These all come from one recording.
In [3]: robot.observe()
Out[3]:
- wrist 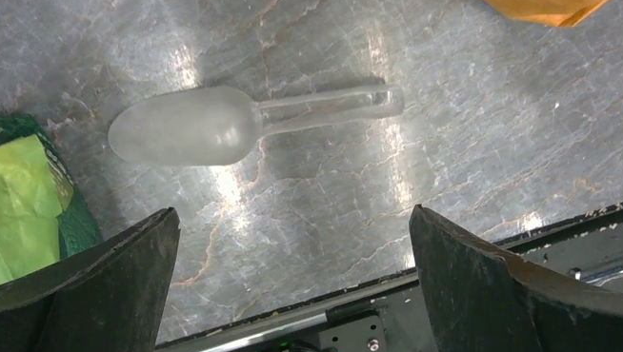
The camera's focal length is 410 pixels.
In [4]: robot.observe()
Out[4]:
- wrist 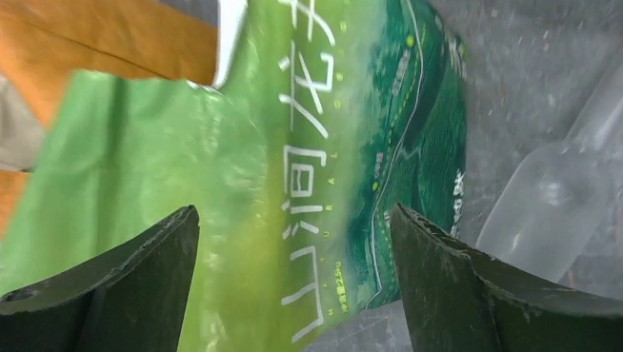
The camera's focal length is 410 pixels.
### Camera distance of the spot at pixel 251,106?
Approximately 17 cm

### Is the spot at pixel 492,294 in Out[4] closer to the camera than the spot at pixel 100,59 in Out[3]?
Yes

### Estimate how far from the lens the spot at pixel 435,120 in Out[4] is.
Approximately 29 cm

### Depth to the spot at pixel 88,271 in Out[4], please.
Approximately 9 cm

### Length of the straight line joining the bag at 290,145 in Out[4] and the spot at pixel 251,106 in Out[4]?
Approximately 3 cm

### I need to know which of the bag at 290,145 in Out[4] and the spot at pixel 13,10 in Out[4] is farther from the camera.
The spot at pixel 13,10 in Out[4]

